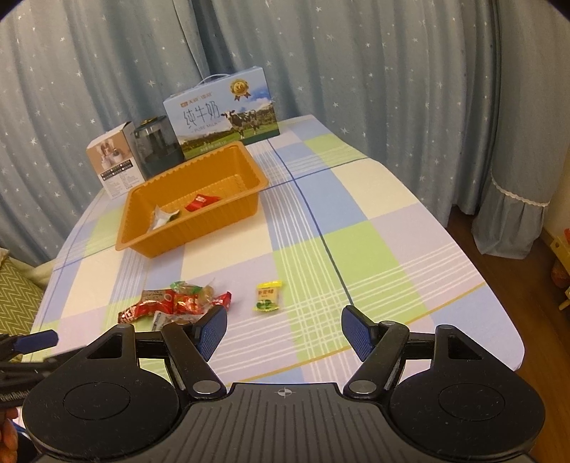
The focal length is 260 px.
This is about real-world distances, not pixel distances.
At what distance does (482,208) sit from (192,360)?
4.903 feet

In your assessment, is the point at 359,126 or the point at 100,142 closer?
the point at 100,142

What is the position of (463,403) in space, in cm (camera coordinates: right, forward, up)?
(4.2, 4.4, -3.6)

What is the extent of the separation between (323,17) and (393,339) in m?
0.958

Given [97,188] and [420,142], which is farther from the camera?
[420,142]

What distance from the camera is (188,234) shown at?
421mm

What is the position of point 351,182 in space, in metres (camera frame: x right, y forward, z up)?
(0.120, 0.458, 0.113)

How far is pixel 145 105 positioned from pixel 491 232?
1621 mm

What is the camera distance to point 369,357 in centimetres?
7.0

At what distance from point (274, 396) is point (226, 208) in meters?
0.376

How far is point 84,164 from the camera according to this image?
2.566 ft

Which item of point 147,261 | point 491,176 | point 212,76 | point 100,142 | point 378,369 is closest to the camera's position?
point 378,369

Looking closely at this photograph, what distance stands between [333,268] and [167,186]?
399 millimetres

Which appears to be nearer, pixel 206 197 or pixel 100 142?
pixel 206 197

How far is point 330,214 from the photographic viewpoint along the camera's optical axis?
40.9 centimetres

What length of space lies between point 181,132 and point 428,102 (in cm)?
95.9

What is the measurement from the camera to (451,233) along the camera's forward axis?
1.262m

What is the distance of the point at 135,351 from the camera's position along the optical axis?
6.9 cm

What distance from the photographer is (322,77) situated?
0.785 m

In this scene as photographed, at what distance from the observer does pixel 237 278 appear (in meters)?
0.356

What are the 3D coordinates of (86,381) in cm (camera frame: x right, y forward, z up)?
(-5.1, 4.8, -3.5)

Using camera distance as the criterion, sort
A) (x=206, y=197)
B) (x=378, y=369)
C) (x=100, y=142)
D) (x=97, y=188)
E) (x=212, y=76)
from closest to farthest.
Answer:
(x=378, y=369) → (x=206, y=197) → (x=100, y=142) → (x=212, y=76) → (x=97, y=188)

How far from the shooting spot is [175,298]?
0.328 m
